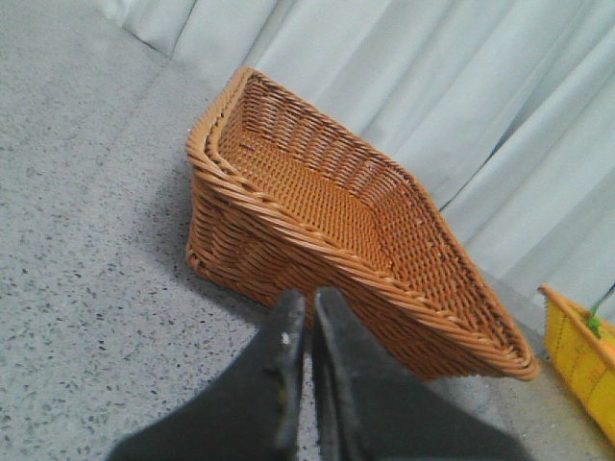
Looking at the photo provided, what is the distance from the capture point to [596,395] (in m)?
0.464

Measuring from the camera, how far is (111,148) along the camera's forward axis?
32.0 centimetres

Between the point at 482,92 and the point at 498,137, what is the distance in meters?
0.076

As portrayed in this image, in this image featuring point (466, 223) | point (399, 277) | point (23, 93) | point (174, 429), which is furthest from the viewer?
point (466, 223)

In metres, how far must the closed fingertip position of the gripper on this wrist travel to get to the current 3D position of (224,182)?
0.113

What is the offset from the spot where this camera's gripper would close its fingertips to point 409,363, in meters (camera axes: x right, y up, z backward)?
(0.061, -0.057, -0.166)

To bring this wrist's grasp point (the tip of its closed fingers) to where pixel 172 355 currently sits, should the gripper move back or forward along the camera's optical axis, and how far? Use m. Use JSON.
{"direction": "forward", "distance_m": 0.090}

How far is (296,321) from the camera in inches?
3.67

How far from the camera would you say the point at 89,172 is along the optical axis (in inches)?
11.07

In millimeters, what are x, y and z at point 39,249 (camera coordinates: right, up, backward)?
(-118, -17, -210)

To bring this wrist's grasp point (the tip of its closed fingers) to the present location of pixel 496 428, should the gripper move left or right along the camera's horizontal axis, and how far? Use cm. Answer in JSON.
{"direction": "right", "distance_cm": 2.3}

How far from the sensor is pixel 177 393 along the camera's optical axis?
19.3cm

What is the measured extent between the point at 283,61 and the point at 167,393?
487 mm

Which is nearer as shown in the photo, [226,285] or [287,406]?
[287,406]

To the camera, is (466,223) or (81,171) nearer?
(81,171)

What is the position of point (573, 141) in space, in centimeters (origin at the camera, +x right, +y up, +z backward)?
(38.6, 10.2, -69.8)

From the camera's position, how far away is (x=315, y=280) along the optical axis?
0.247 metres

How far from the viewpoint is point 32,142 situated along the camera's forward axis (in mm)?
271

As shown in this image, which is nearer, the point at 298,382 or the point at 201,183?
the point at 298,382

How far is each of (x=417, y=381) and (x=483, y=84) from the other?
0.596m

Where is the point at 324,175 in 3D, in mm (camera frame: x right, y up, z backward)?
(18, 41, -538)

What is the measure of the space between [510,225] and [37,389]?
0.707 meters

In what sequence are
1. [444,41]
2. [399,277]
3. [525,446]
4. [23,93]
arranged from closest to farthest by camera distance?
[23,93], [525,446], [399,277], [444,41]

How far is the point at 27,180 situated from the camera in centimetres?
24.3

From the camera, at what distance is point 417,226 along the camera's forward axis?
0.469m

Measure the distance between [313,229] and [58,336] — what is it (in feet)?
0.378

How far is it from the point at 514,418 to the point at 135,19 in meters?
0.572
